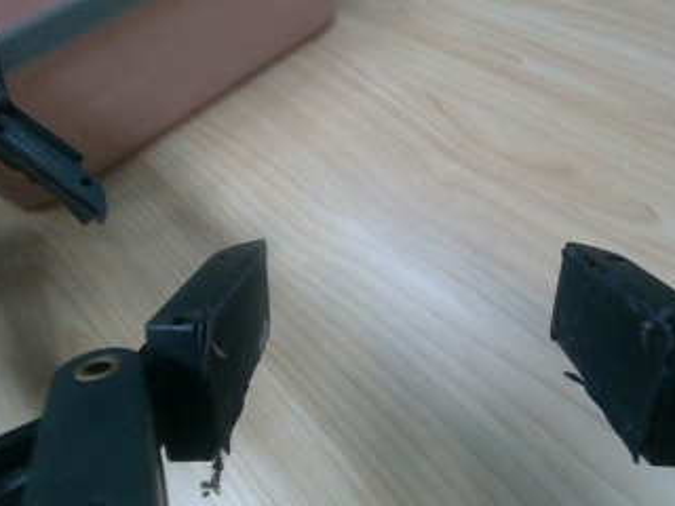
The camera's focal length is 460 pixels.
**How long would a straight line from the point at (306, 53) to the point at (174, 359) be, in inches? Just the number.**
11.4

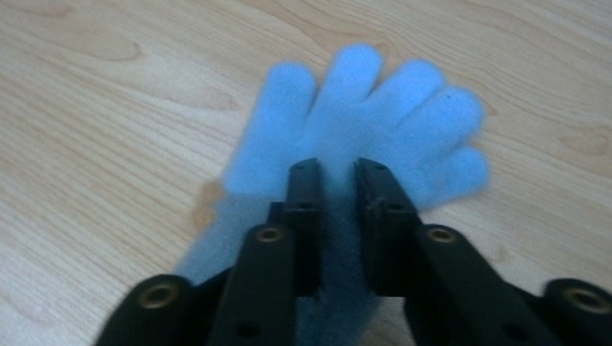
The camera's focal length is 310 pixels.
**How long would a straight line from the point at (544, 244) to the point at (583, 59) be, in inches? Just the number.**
4.0

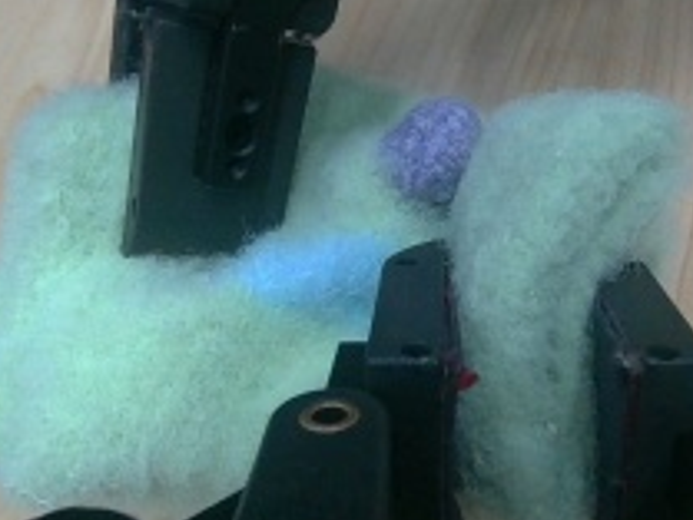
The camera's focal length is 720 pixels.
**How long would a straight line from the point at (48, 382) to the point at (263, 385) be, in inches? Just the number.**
1.0

